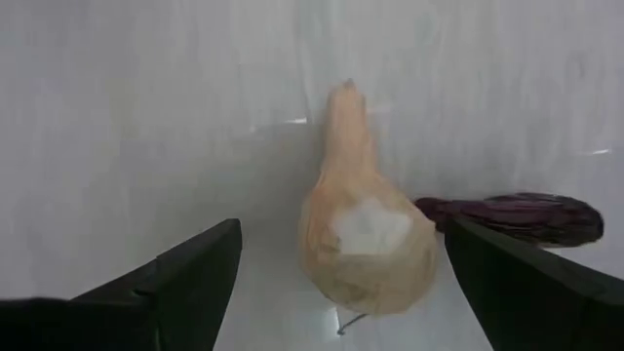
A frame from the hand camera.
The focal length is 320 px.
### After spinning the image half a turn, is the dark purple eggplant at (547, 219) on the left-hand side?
Yes

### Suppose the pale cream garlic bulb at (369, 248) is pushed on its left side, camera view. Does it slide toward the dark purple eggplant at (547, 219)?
Yes

